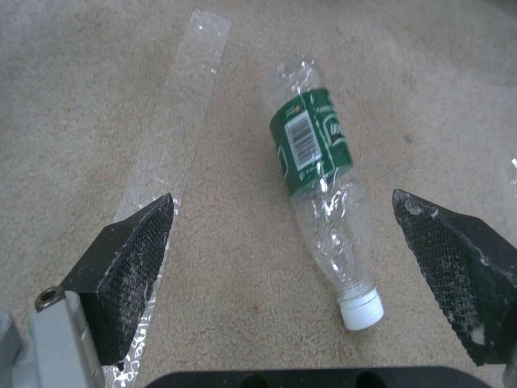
The bottle is how far from the camera?
around 20.8 cm
What's the actual width across the bottle?
around 5.7 cm
